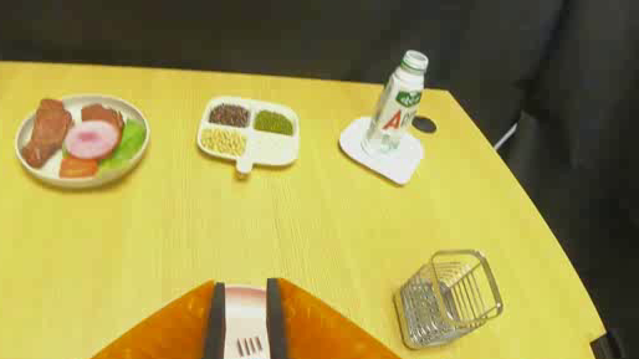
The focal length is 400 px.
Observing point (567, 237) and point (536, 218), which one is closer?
point (536, 218)

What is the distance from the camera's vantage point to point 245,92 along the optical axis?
74.7cm

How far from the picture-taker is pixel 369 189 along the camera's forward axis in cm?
62.3

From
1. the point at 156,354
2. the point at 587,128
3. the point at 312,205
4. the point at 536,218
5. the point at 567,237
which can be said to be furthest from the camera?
the point at 567,237

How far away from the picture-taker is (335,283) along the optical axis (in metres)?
0.473

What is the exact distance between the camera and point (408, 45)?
82.8 cm

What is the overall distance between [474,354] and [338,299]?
0.200 metres

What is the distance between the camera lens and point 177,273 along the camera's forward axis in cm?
41.6

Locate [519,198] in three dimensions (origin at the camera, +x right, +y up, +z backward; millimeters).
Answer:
(386, -56, -706)

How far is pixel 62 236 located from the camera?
390mm

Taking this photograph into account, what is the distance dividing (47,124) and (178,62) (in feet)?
1.113

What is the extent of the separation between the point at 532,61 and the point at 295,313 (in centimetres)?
99.8

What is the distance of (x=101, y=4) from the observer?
57.6cm

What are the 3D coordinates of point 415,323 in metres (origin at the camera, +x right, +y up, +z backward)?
(0.116, -0.194, -0.429)

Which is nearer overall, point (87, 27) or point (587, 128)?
point (87, 27)

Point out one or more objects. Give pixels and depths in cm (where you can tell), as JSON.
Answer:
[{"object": "white divided tray", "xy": [249, 133], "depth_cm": 62.7}, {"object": "wire cutlery holder", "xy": [449, 296]}, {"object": "small bottle", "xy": [395, 102], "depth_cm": 60.1}, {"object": "white coaster", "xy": [382, 152], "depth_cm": 67.9}, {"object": "wooden worktop", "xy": [142, 247], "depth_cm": 42.5}]

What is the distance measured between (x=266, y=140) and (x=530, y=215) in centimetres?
50.7

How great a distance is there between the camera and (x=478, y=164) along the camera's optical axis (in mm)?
760
